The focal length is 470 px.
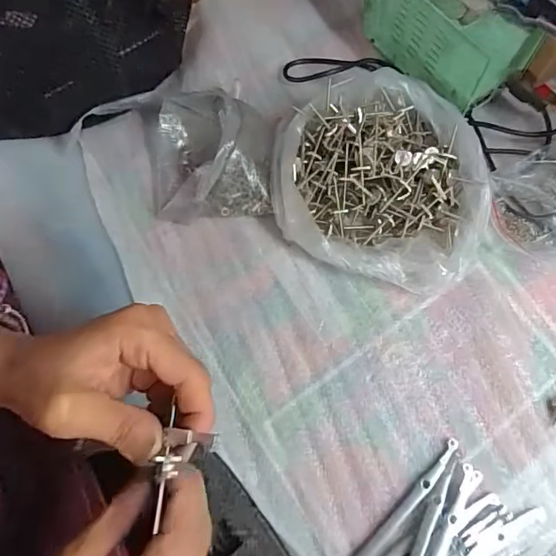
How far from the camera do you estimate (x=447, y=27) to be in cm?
34.7

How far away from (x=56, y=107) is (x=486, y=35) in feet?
1.197

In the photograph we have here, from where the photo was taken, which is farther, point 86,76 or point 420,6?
point 86,76

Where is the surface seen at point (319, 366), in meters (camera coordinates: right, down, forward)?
(0.034, 0.065, 0.367)

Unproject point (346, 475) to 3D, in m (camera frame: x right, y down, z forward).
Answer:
(0.051, 0.136, 0.345)

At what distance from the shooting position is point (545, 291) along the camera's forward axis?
1.207 feet

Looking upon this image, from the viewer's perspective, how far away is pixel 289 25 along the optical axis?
0.459 meters

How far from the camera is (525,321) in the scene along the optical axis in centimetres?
36.4

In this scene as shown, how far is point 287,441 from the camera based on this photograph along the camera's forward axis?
355 millimetres

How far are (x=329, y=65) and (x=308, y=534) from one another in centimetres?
40.0

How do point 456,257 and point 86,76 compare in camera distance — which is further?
point 86,76

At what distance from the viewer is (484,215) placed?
35.6 centimetres

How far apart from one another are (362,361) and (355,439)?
2.15 inches

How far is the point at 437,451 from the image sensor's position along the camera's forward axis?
13.50 inches

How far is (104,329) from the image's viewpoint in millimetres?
255

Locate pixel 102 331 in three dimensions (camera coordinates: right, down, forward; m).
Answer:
(-0.085, 0.025, 0.254)

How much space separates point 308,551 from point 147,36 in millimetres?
423

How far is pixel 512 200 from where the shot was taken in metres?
0.384

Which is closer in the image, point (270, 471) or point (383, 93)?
point (270, 471)

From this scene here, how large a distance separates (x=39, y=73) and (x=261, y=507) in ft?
1.221

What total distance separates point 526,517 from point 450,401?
0.087 m
